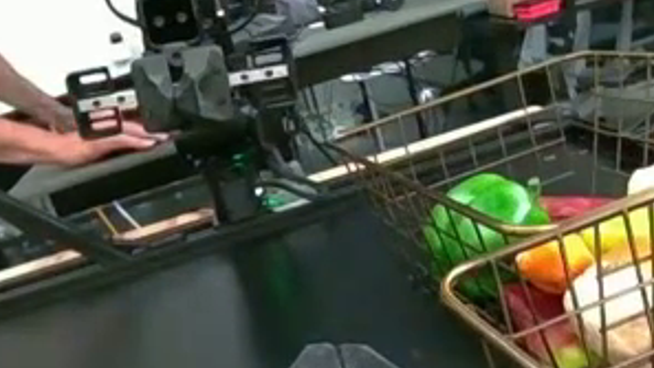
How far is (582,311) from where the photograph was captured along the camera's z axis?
1.087ft

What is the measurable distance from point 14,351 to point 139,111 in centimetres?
26.7

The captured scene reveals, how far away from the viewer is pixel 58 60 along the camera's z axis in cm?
321.2

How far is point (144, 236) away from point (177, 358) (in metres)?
0.30

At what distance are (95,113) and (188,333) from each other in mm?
196

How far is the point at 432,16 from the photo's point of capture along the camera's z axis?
3.648ft

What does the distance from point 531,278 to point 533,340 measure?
41mm

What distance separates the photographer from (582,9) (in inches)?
96.40

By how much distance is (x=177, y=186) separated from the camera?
3.543 feet

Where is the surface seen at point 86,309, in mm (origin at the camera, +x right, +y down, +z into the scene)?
(-240, 126, 691)

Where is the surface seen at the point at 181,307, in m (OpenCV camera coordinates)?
(-0.132, 0.112, 0.631)

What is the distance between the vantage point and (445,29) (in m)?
1.13

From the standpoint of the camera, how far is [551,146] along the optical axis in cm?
76.2

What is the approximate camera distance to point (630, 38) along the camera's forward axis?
132.63 inches

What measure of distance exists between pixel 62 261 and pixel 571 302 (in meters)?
0.63

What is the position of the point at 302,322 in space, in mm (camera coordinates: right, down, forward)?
(-19, 107, 540)

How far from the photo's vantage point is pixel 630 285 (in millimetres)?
328
